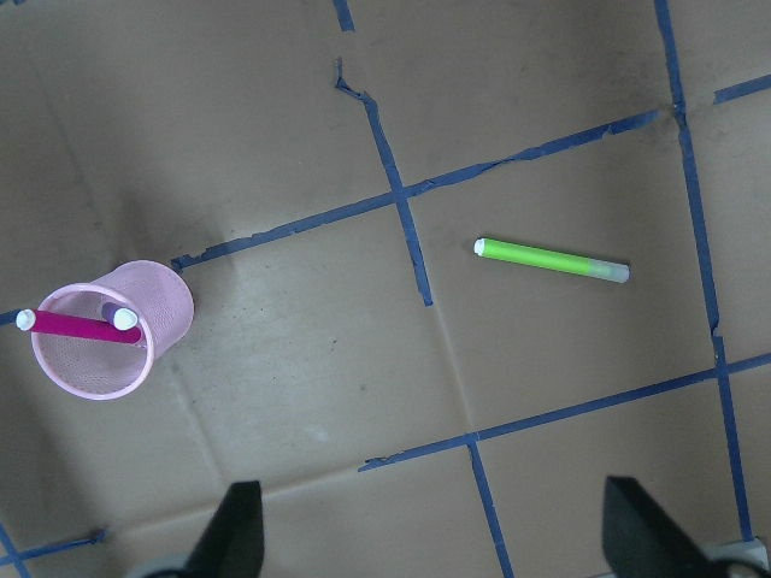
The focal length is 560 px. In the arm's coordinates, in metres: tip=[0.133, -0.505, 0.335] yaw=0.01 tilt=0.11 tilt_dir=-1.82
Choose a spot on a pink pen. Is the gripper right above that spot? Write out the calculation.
Pink pen: pixel (78, 329)
Where the gripper would land: (413, 278)
Error right in the picture ≈ -0.249 m
Error up in the picture ≈ -0.020 m
Picture right, in the arm's axes = (cos(yaw), sin(yaw)) = (cos(0.01), sin(0.01)) = (1.000, 0.010)
Picture up, in the arm's axes = (-sin(yaw), cos(yaw)) = (-0.010, 1.000)
Move = error right * picture right + error up * picture up = -0.249 * (1.000, 0.010) + (-0.020) * (-0.010, 1.000) = (-0.249, -0.022) m
Target = tip + move = (0.133, -0.505) + (-0.249, -0.022) = (-0.116, -0.527) m
Length of the move = sqrt((-0.249)^2 + (-0.022)^2) = 0.250 m
Lined up (within 0.02 m)? 0.250 >= 0.02, so no
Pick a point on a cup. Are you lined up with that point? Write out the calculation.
Cup: pixel (103, 354)
Where the gripper would land: (413, 278)
Error right in the picture ≈ -0.259 m
Error up in the picture ≈ -0.053 m
Picture right, in the arm's axes = (cos(yaw), sin(yaw)) = (cos(0.01), sin(0.01)) = (1.000, 0.010)
Picture up, in the arm's axes = (-sin(yaw), cos(yaw)) = (-0.010, 1.000)
Move = error right * picture right + error up * picture up = -0.259 * (1.000, 0.010) + (-0.053) * (-0.010, 1.000) = (-0.258, -0.056) m
Target = tip + move = (0.133, -0.505) + (-0.258, -0.056) = (-0.125, -0.561) m
Length of the move = sqrt((-0.258)^2 + (-0.056)^2) = 0.264 m
Lined up (within 0.02 m)? 0.264 >= 0.02, so no
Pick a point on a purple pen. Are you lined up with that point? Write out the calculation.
Purple pen: pixel (122, 316)
Where the gripper would land: (413, 278)
Error right in the picture ≈ -0.202 m
Error up in the picture ≈ -0.003 m
Picture right, in the arm's axes = (cos(yaw), sin(yaw)) = (cos(0.01), sin(0.01)) = (1.000, 0.010)
Picture up, in the arm's axes = (-sin(yaw), cos(yaw)) = (-0.010, 1.000)
Move = error right * picture right + error up * picture up = -0.202 * (1.000, 0.010) + (-0.003) * (-0.010, 1.000) = (-0.202, -0.005) m
Target = tip + move = (0.133, -0.505) + (-0.202, -0.005) = (-0.069, -0.510) m
Length of the move = sqrt((-0.202)^2 + (-0.005)^2) = 0.202 m
Lined up (within 0.02 m)? 0.202 >= 0.02, so no
